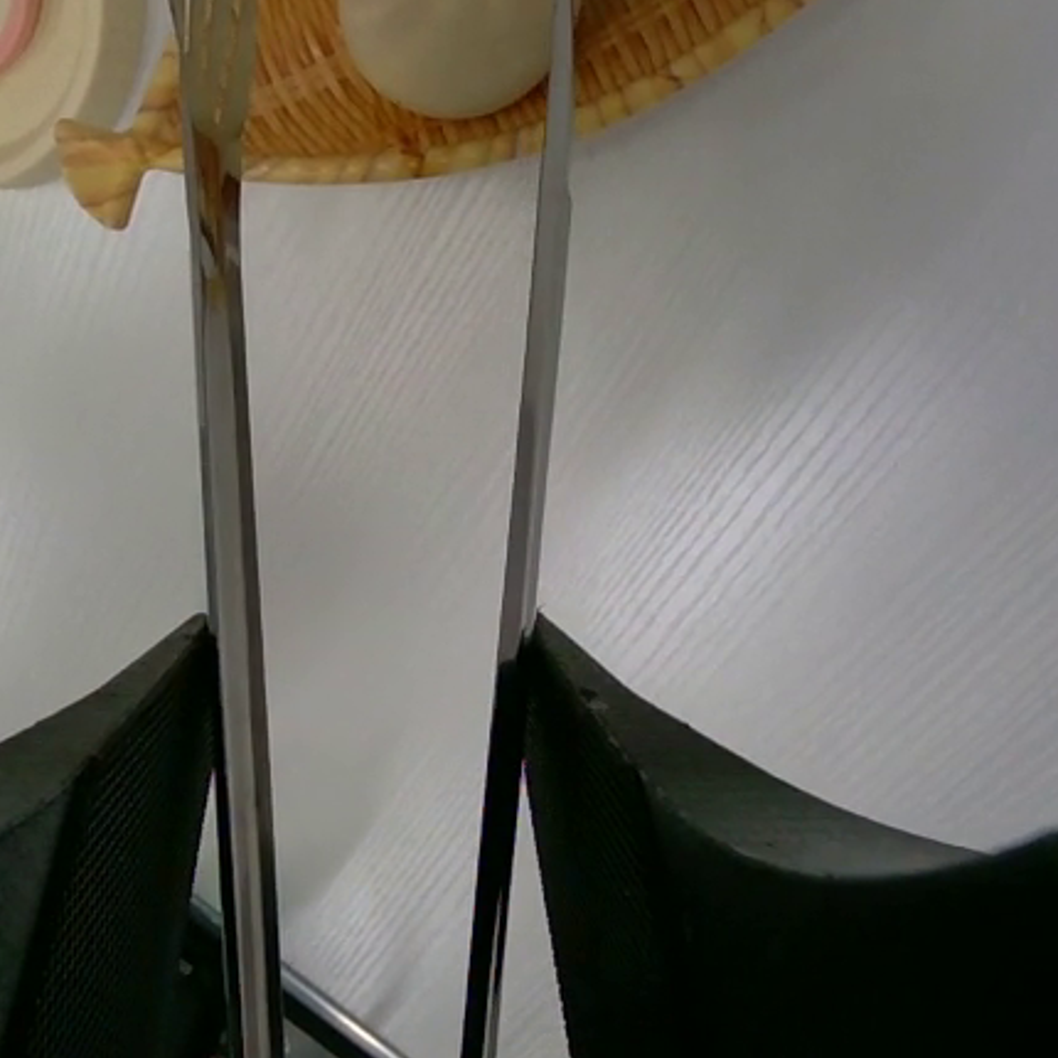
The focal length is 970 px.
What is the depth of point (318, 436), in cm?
31.4
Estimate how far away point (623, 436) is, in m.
0.280
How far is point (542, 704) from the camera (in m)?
0.123
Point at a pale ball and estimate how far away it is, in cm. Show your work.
Pixel: (451, 3)
Edges: (338, 11), (552, 11)
Size in the image = 552 - 338 = 214 px
Physical size ≈ 5.1 cm
Distance from the camera = focal length * physical size / size in the image = 970 * 5.1 / 214 = 23.1 cm
